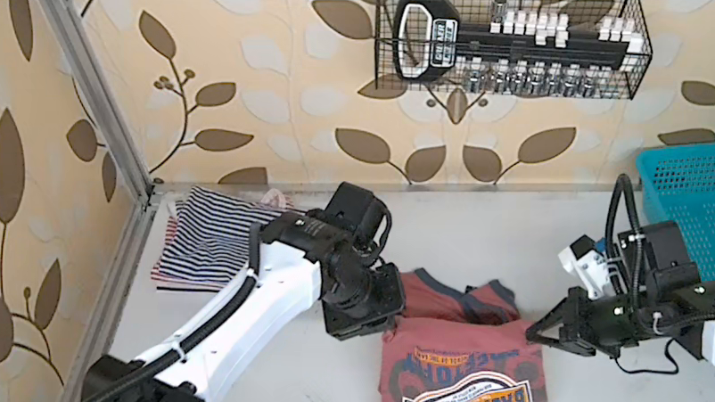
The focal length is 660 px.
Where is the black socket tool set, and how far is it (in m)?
(518, 52), 0.845 m
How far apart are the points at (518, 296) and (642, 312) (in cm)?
36.2
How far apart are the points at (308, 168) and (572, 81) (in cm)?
54.2
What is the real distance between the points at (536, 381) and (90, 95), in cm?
83.9
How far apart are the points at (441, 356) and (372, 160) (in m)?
0.505
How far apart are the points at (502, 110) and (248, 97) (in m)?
0.435
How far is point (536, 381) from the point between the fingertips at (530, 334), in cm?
7.1
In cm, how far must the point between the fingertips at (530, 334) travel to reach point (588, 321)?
10.6
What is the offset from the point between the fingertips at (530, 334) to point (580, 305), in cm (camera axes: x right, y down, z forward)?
4.4, -4.5, -8.7
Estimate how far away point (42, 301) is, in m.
0.958
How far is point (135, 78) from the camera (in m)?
1.095
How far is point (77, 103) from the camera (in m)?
1.069
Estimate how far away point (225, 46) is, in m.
1.041
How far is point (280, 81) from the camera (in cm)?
108.7
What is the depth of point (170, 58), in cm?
105.3
